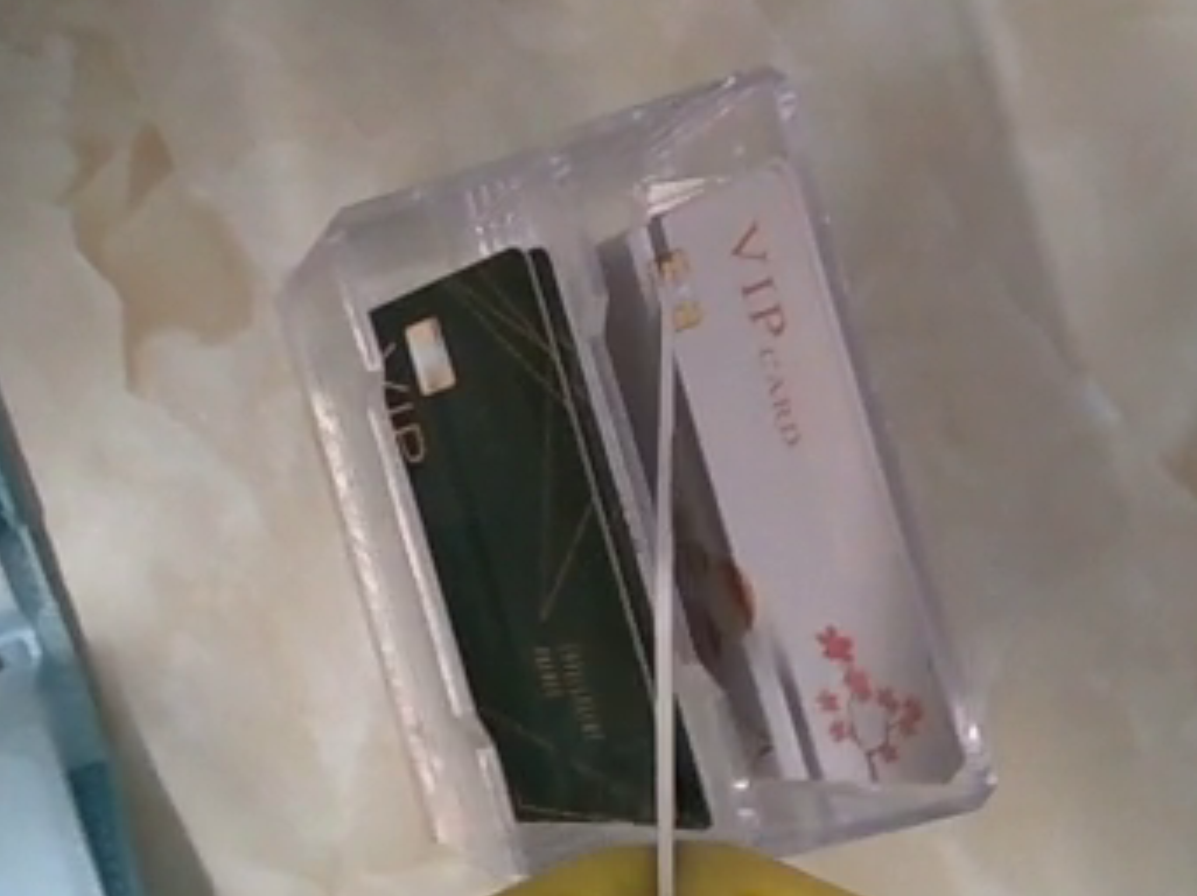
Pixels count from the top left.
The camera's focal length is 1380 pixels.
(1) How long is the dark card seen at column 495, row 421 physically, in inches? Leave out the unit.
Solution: 3.3
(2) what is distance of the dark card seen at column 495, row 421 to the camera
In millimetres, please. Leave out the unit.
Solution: 206
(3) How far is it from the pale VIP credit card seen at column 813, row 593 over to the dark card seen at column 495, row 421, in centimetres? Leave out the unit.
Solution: 5.4
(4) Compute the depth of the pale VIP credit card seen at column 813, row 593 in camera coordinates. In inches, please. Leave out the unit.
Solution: 7.5
